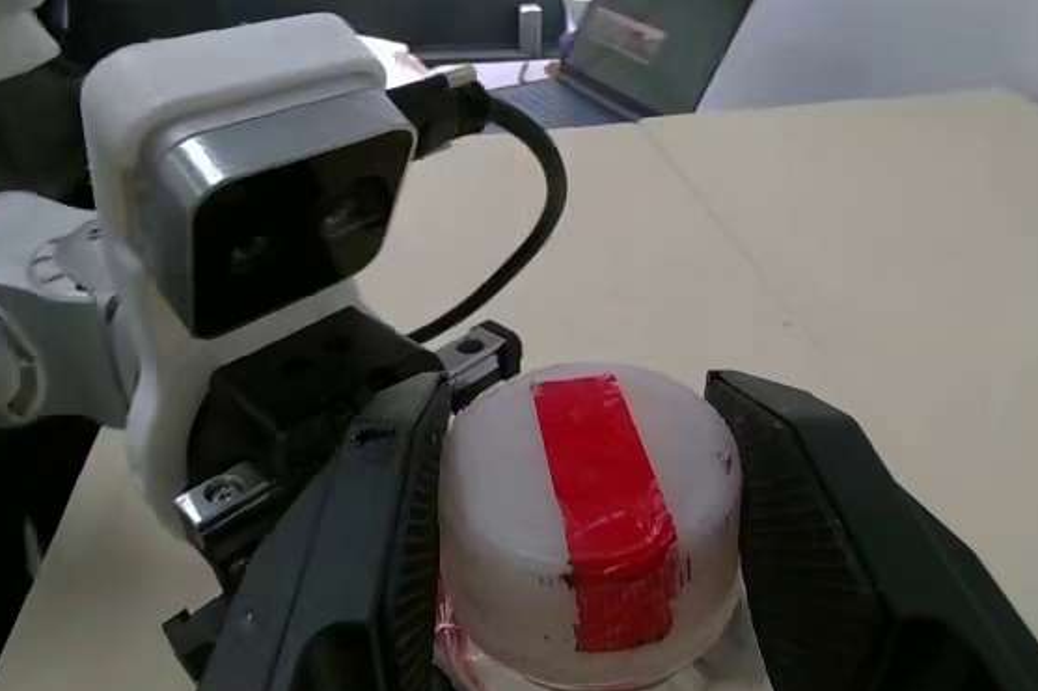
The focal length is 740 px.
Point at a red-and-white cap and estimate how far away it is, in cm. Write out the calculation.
Pixel: (589, 524)
Opposite edges: (442, 529), (737, 529)
Apparent size = 737 - 442 = 295 px
Actual size ≈ 3.4 cm
Depth = focal length * actual size / apparent size = 740 * 3.4 / 295 = 8.5 cm
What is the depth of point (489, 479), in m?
0.087
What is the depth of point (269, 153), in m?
0.105
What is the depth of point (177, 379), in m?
0.145
